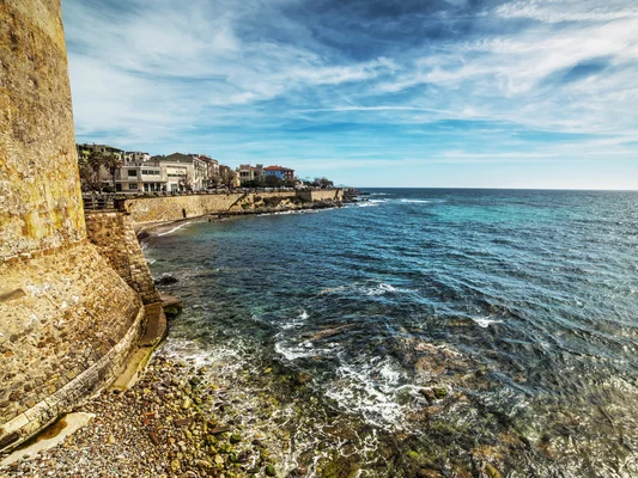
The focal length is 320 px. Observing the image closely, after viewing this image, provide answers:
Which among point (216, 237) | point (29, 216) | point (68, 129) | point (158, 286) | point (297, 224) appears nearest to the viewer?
point (29, 216)

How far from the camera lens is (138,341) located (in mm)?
13946

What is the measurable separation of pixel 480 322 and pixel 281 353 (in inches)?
403

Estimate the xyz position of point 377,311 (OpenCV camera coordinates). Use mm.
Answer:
(3359, 4099, 17926)

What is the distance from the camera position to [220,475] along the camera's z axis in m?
7.79

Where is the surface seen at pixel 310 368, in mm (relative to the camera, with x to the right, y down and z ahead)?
(-298, 5093, 12557)

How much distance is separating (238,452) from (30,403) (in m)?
5.49

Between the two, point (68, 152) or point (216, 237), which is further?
point (216, 237)

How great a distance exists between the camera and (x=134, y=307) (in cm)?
1478

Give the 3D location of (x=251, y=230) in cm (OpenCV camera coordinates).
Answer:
(-1043, -142, 5094)

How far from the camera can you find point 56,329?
9.83 m

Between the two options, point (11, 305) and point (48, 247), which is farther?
point (48, 247)

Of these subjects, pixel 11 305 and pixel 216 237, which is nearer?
pixel 11 305

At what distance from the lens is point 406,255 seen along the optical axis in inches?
1292

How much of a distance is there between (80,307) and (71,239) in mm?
2588

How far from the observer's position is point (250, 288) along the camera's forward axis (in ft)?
73.2

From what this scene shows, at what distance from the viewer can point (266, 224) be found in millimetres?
58391

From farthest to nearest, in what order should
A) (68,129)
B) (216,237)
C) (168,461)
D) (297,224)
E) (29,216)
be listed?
(297,224)
(216,237)
(68,129)
(29,216)
(168,461)

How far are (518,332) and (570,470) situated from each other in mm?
7857

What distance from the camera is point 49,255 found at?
34.5 ft

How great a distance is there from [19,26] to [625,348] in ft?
81.1

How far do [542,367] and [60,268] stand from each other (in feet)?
58.5

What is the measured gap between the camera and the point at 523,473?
7.81m
